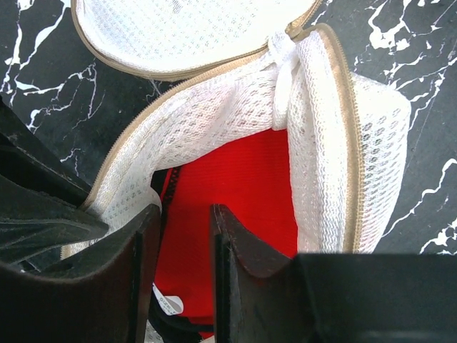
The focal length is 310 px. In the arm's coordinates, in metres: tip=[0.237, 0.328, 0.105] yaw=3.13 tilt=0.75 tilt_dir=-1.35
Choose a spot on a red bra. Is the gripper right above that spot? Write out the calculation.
Red bra: at (240, 186)
Where the gripper would land: (184, 209)
Error right in the picture ~ 0.027 m
Error up in the picture ~ 0.011 m
Picture right, in the arm's axes = (cos(yaw), sin(yaw)) = (cos(3.13), sin(3.13)) = (-1.000, 0.012)
Picture up, in the arm's axes = (-sin(yaw), cos(yaw)) = (-0.012, -1.000)
Move = error right * picture right + error up * picture up = 0.027 * (-1.000, 0.012) + 0.011 * (-0.012, -1.000) = (-0.027, -0.011) m
New position = tip + move = (0.237, 0.328) + (-0.027, -0.011) = (0.210, 0.317) m
Length of the move = sqrt((-0.027)**2 + (-0.011)**2) = 0.029 m
Lined up (within 0.02 m)? 0.029 >= 0.02, so no
